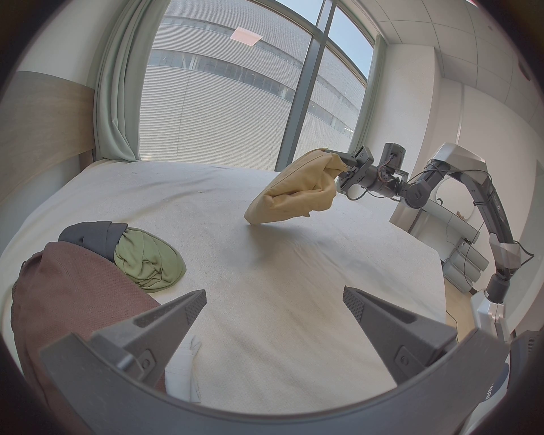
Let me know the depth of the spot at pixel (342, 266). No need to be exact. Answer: ~35 centimetres
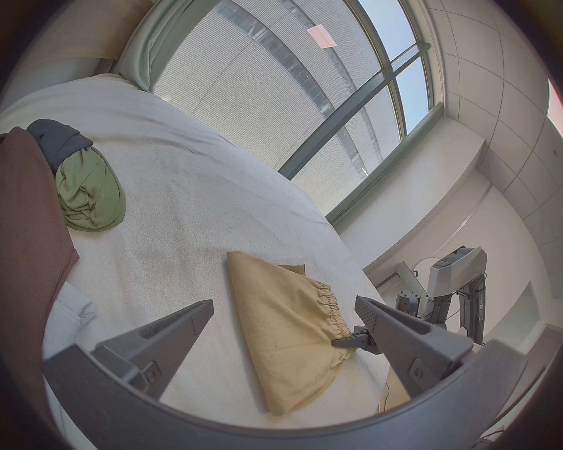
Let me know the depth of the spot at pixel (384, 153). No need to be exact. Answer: ~172 centimetres
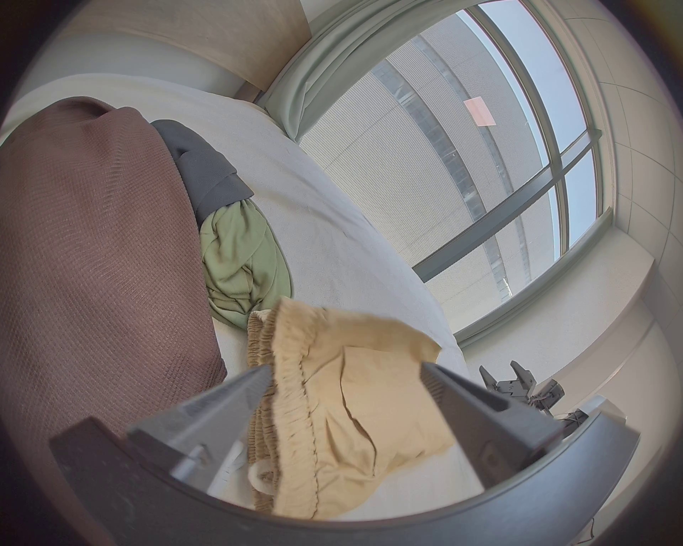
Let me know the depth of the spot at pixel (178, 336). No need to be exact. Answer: ~8 centimetres
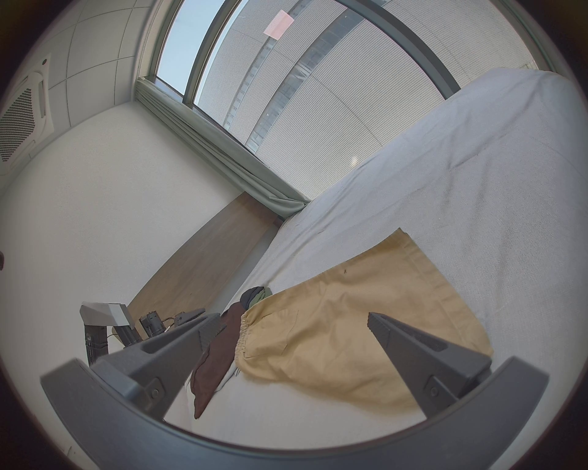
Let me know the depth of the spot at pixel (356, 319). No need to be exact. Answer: ~21 centimetres
